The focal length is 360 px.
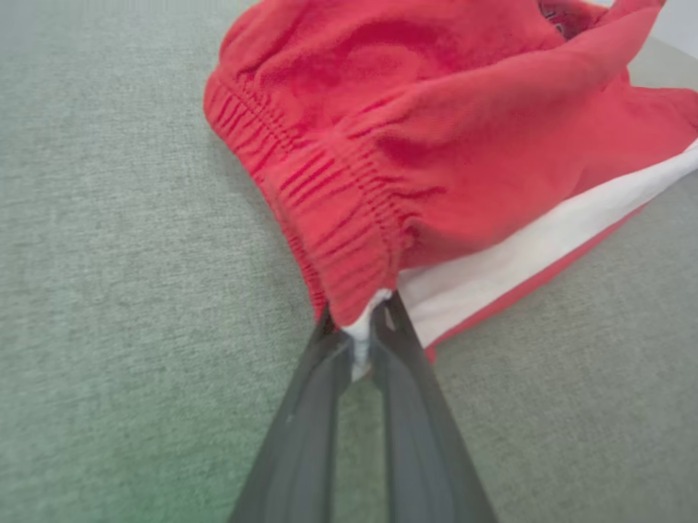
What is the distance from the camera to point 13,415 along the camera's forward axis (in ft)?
0.294

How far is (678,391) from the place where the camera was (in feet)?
0.405

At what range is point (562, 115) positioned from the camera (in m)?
0.142

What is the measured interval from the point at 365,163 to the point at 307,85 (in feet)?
0.176

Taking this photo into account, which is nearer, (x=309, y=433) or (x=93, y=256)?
(x=309, y=433)

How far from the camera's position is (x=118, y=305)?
0.358 ft

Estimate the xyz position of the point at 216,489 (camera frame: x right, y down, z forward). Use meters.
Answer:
(-0.034, 0.058, 0.087)

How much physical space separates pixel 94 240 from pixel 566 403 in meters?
0.169

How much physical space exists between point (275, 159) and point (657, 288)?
172mm

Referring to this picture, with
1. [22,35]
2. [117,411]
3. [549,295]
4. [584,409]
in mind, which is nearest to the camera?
[117,411]

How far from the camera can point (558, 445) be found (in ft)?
0.350

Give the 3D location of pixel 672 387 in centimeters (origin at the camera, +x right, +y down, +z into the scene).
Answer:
(12.3, 4.8, 12.4)

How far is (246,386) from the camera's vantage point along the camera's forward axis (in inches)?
3.99

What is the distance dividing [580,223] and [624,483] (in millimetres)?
103

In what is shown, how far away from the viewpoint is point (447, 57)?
15.0cm

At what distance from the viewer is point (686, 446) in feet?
0.368

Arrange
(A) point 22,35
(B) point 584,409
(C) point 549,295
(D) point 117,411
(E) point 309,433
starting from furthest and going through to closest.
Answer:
(A) point 22,35 > (C) point 549,295 > (B) point 584,409 > (D) point 117,411 > (E) point 309,433

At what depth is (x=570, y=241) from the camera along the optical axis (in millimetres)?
150

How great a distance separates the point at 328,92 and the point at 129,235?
8.7 centimetres

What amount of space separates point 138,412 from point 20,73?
18.4 centimetres

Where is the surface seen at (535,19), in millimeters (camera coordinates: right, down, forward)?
(91, -119, 171)

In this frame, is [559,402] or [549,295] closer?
[559,402]

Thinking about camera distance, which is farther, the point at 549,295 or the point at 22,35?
the point at 22,35
